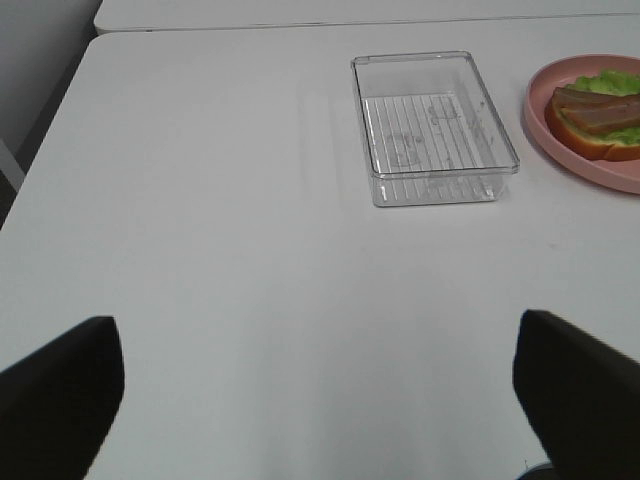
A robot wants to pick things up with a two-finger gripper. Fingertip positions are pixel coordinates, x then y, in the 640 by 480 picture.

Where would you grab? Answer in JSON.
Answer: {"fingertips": [[451, 112], [504, 119]]}

